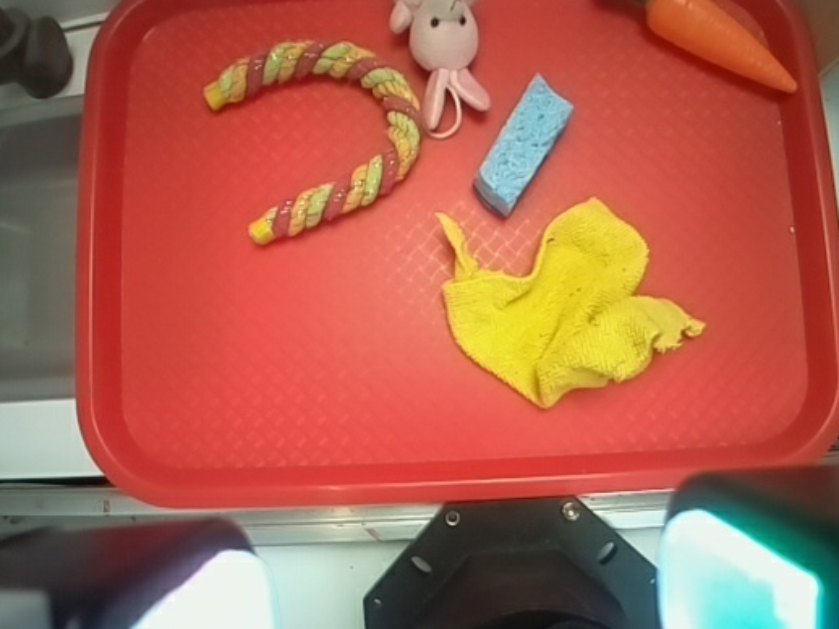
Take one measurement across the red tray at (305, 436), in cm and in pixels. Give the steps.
Physical size ~ 41.2 cm
Edges: (80, 236), (838, 236)
Size in pixels = 838 - 80 = 758 px
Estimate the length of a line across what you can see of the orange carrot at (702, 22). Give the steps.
Physical size ~ 2.8 cm
Edges: (688, 51), (713, 2)
Size in pixels = sqrt((713 - 688)**2 + (51 - 2)**2) = 55 px
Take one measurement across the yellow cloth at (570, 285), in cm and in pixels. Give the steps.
Physical size ~ 9.1 cm
Edges: (563, 212), (582, 388)
Size in pixels = sqrt((582 - 563)**2 + (388 - 212)**2) = 177 px
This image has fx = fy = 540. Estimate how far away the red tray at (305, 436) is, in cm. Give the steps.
Distance from the camera = focal length * physical size / size in pixels = 540 * 41.2 / 758 = 29.4 cm
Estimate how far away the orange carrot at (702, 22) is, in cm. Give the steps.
Distance from the camera = focal length * physical size / size in pixels = 540 * 2.8 / 55 = 27.5 cm
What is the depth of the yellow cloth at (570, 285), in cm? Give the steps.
Distance from the camera = focal length * physical size / size in pixels = 540 * 9.1 / 177 = 27.8 cm
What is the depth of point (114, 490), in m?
0.284
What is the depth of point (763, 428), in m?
0.289
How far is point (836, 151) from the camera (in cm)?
30.5
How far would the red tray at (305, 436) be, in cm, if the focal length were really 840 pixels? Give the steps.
Distance from the camera = focal length * physical size / size in pixels = 840 * 41.2 / 758 = 45.7 cm
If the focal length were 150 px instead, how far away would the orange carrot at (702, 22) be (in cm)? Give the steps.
Distance from the camera = focal length * physical size / size in pixels = 150 * 2.8 / 55 = 7.6 cm
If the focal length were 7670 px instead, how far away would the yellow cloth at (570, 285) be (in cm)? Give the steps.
Distance from the camera = focal length * physical size / size in pixels = 7670 * 9.1 / 177 = 394.3 cm
